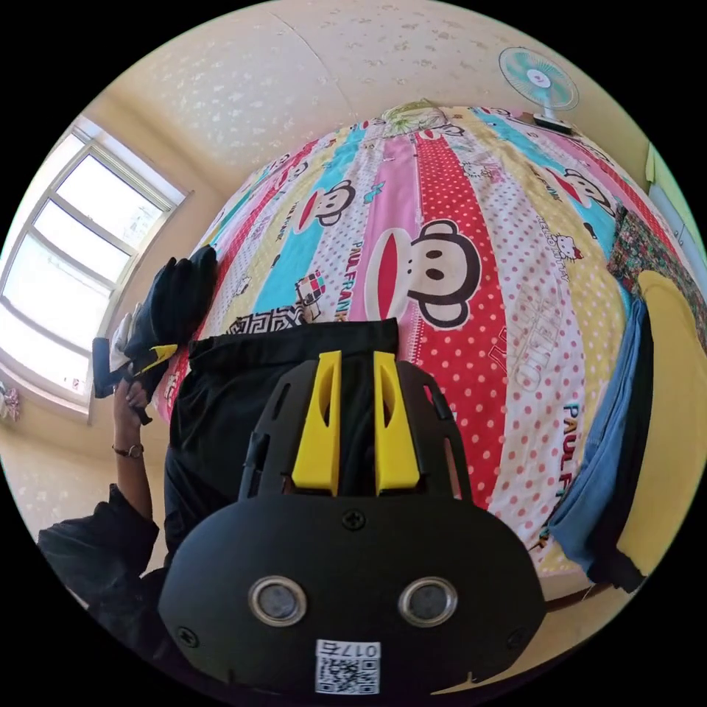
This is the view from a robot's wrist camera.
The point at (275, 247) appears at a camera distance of 552 mm.
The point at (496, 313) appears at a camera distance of 254 mm.
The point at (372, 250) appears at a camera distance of 394 mm.
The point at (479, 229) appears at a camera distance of 300 mm.
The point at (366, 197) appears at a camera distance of 470 mm.
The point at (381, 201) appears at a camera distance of 436 mm.
